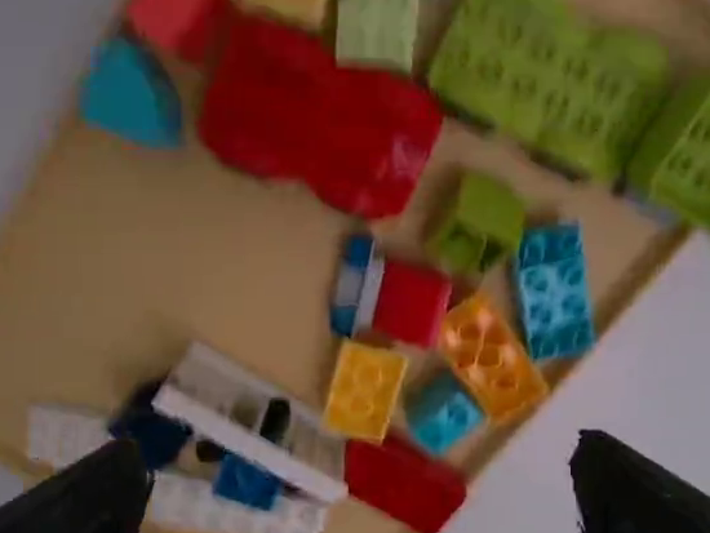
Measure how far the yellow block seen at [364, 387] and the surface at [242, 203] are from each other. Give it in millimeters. 106
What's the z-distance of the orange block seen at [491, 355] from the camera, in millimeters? 242
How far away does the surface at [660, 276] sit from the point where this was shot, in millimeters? 258
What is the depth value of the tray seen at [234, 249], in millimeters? 247
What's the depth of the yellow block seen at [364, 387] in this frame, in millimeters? 242
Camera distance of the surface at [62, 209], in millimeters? 241
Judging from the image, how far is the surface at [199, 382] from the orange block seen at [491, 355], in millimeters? 142
